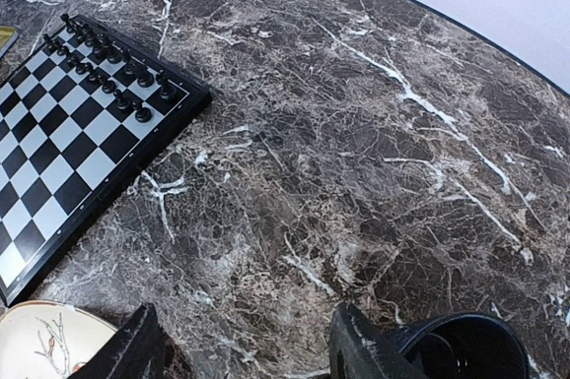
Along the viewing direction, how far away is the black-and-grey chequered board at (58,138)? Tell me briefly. The black-and-grey chequered board at (58,138) sits about 31.3 cm away.
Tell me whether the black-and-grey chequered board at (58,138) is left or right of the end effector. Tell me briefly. The black-and-grey chequered board at (58,138)? left.
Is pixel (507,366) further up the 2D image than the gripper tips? No.
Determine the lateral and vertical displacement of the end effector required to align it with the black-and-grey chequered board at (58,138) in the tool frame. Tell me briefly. Shift 19.4 cm left and 3.7 cm down.
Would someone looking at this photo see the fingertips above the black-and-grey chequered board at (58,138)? No.
